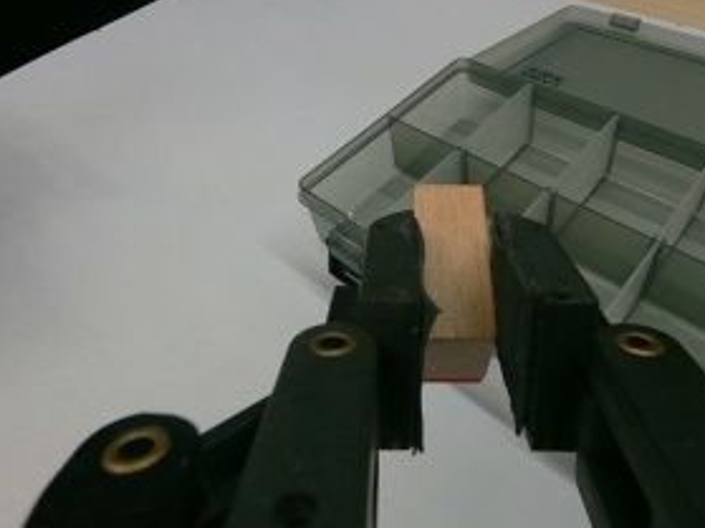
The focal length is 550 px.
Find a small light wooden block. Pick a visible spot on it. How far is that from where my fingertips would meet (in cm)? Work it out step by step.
Where the fingertips would meet: pixel (449, 256), depth: about 11.2 cm
Small light wooden block: pixel (448, 205), depth: about 9.5 cm
Ahead = object depth - fingertip depth = 9.5 - 11.2 = -1.7 cm
Right of the fingertips: about -0.1 cm
Down from the fingertips: about -1.0 cm
Distance = sqrt(ahead^2 + right^2 + down^2) = sqrt((-1.7)^2 + (-0.1)^2 + (-1.0)^2) = 2.0 cm
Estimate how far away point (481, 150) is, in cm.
27.9
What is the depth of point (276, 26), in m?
0.443
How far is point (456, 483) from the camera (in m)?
0.202
